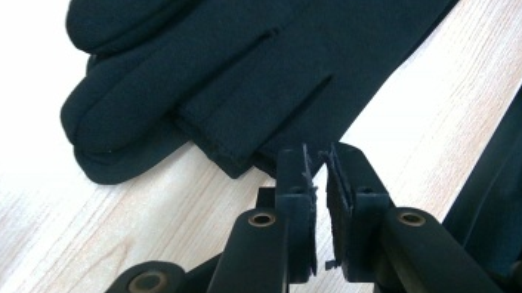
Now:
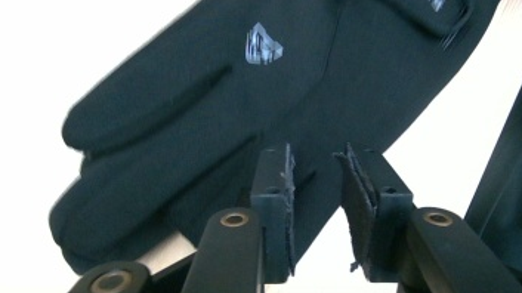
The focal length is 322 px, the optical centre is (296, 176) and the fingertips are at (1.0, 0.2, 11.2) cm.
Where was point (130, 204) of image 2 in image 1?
[141, 105]
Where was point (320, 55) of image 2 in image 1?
out of view
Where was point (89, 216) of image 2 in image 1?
[100, 117]
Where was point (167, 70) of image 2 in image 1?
out of view
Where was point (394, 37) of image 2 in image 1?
out of view
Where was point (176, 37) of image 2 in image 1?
out of view
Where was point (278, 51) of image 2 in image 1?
out of view
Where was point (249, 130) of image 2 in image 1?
[262, 27]
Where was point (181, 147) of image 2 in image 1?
[189, 45]
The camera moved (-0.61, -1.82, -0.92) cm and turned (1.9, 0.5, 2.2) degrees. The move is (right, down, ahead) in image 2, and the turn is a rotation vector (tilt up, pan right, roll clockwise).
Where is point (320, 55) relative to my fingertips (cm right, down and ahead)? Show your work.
In image 1: out of view, so can't triangulate
Depth by eye ≈ 13.9 cm
Right of the camera = (x − centre x) × depth ÷ focal length = (320 − 296) × 13.9 ÷ 322 = 1.0 cm
Down from the camera = (y − centre y) × depth ÷ focal length = (55 − 176) × 13.9 ÷ 322 = -5.2 cm
Offset = (right, down, depth) − fingertips = (1.0, -5.2, 13.9) − (1.0, 0.2, 11.2) = (0.0, -5.4, 2.7) cm
Between the fingers? no
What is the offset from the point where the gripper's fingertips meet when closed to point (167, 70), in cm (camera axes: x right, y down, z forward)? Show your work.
In image 1: out of view, so can't triangulate
Depth by eye ≈ 11.7 cm
Right of the camera = (x − centre x) × depth ÷ focal length = (167 − 296) × 11.7 ÷ 322 = -4.7 cm
Down from the camera = (y − centre y) × depth ÷ focal length = (70 − 176) × 11.7 ÷ 322 = -3.9 cm
Offset = (right, down, depth) − fingertips = (-4.7, -3.9, 11.7) − (1.0, 0.2, 11.2) = (-5.7, -4.1, 0.5) cm
Between the fingers? no
